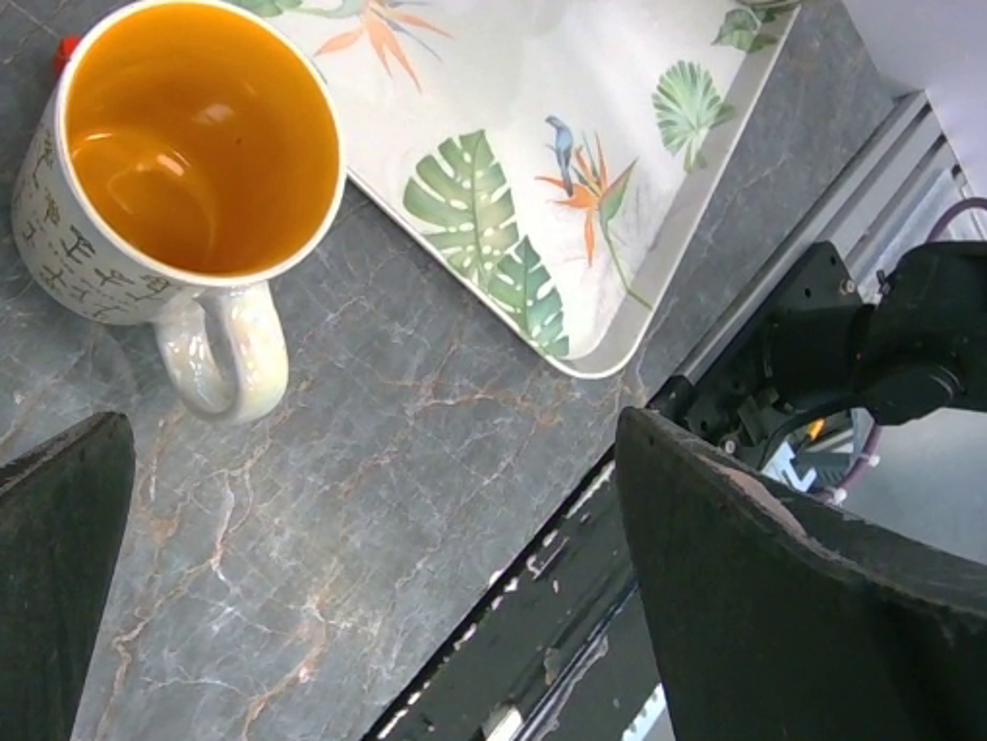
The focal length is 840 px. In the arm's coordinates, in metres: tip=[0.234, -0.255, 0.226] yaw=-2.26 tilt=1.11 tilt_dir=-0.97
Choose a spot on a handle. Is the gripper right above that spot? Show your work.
Handle: at (233, 395)
Going straight down, the gripper lands at: (119, 441)
Gap right in the image ≈ 0.015 m
Gap up in the image ≈ 0.013 m
Image right, in the arm's axes = (cos(yaw), sin(yaw)) = (cos(-2.26), sin(-2.26)) = (-0.636, -0.772)
Image up, in the arm's axes = (-sin(yaw), cos(yaw)) = (0.772, -0.636)
Move = gap right × image right + gap up × image up = 0.015 × (-0.636, -0.772) + 0.013 × (0.772, -0.636) = (0.000, -0.020) m
New position = tip + move = (0.234, -0.255) + (0.000, -0.020) = (0.234, -0.275) m
Distance to move = √(0.000² + (-0.020)²) = 0.02000 m
Lined up (within 0.02 m)? 0.02000 ≥ 0.02, so no
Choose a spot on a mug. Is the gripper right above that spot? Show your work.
Mug: at (182, 173)
Going straight down, the gripper lands at: (119, 441)
Gap right in the image ≈ 0.018 m
Gap up in the image ≈ 0.111 m
Image right, in the arm's axes = (cos(yaw), sin(yaw)) = (cos(-2.26), sin(-2.26)) = (-0.636, -0.772)
Image up, in the arm's axes = (-sin(yaw), cos(yaw)) = (0.772, -0.636)
Move = gap right × image right + gap up × image up = 0.018 × (-0.636, -0.772) + 0.111 × (0.772, -0.636) = (0.074, -0.084) m
New position = tip + move = (0.234, -0.255) + (0.074, -0.084) = (0.308, -0.339) m
Distance to move = √(0.074² + (-0.084)²) = 0.112 m
Lined up (within 0.02 m)? 0.112 ≥ 0.02, so no
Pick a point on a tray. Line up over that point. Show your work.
Tray: at (546, 103)
Going straight down, the gripper lands at: (119, 441)
Gap right in the image ≈ 0.220 m
Gap up in the image ≈ 0.184 m
Image right, in the arm's axes = (cos(yaw), sin(yaw)) = (cos(-2.26), sin(-2.26)) = (-0.636, -0.772)
Image up, in the arm's axes = (-sin(yaw), cos(yaw)) = (0.772, -0.636)
Move = gap right × image right + gap up × image up = 0.220 × (-0.636, -0.772) + 0.184 × (0.772, -0.636) = (0.002, -0.287) m
New position = tip + move = (0.234, -0.255) + (0.002, -0.287) = (0.236, -0.542) m
Distance to move = √(0.002² + (-0.287)²) = 0.287 m
Already lined up (within 0.02 m)? 0.287 ≥ 0.02, so no
